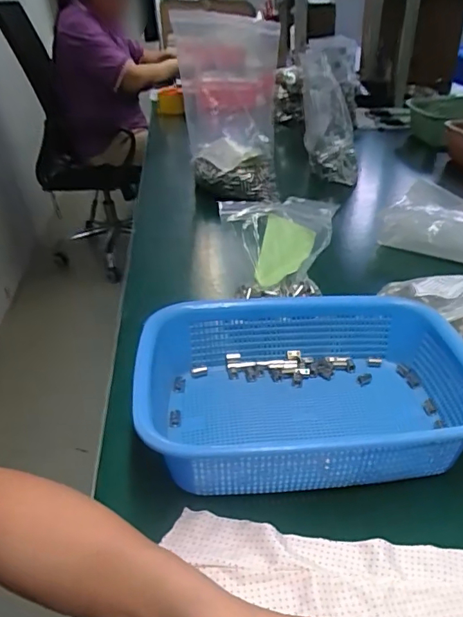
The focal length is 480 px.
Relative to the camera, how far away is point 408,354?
1.606 feet

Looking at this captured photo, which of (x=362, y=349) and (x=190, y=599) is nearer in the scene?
(x=190, y=599)

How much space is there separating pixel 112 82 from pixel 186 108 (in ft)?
2.372

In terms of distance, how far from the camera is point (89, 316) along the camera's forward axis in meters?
2.697

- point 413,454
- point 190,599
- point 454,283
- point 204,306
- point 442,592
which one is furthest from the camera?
point 454,283

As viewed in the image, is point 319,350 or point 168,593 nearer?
point 168,593

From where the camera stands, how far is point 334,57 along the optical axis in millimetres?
1433

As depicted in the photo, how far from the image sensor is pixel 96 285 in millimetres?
2619

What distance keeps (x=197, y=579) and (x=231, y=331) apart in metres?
0.283

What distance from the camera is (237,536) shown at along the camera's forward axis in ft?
1.077

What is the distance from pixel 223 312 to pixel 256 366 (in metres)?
0.065

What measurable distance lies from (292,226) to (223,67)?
2.064 meters

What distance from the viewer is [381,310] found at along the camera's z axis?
1.597ft

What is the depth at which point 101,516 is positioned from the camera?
0.962 feet

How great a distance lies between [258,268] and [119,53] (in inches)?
68.32

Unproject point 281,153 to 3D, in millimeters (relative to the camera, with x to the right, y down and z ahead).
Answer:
(172, -470, 1667)

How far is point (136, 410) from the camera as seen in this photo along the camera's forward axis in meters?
0.340

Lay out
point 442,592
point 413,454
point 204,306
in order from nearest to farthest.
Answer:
point 442,592 → point 413,454 → point 204,306

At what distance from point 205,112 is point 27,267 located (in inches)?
60.48

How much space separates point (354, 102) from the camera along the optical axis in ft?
4.777

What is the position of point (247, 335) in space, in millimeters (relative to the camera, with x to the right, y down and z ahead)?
(18, 31, 499)

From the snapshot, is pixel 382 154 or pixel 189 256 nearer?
pixel 189 256

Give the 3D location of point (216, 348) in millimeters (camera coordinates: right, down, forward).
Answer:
(-14, 44, 496)
